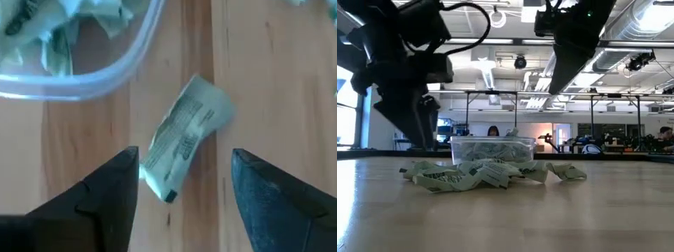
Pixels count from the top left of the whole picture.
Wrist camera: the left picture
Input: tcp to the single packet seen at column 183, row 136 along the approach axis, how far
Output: Around 0.027 meters.
